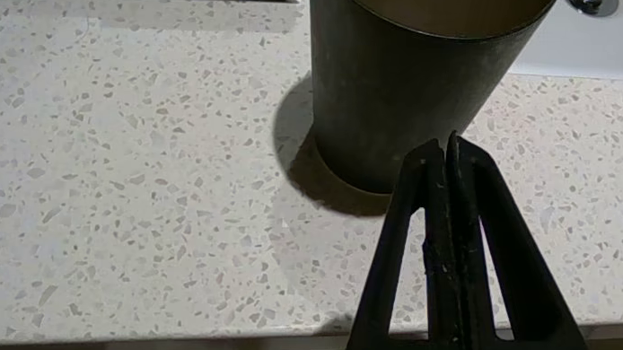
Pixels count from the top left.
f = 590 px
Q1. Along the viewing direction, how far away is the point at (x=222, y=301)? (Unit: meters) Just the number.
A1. 0.228

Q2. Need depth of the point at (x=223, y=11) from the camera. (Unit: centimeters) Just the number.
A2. 29.4

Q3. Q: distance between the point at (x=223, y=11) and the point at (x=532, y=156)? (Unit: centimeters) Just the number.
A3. 16.5

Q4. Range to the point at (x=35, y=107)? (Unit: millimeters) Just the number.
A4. 263

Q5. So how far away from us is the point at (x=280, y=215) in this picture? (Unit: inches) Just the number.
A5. 9.7

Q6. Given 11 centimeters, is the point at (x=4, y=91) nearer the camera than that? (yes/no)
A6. No.

